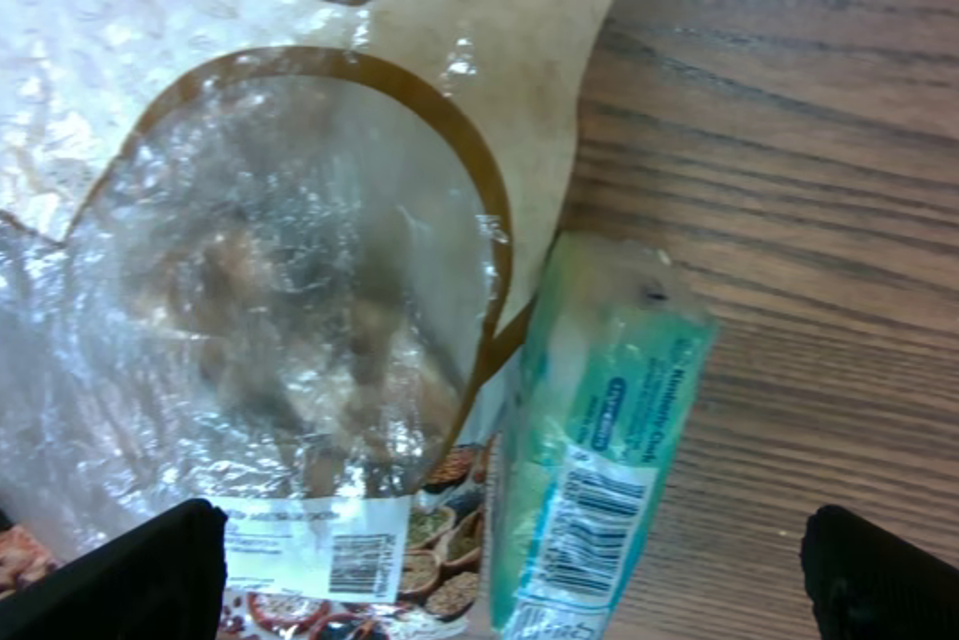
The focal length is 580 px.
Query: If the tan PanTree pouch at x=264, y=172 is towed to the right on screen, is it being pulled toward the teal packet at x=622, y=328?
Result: yes
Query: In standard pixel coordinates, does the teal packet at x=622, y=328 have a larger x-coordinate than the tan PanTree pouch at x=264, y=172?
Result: yes
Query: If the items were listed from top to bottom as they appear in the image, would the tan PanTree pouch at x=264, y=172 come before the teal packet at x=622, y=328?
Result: yes
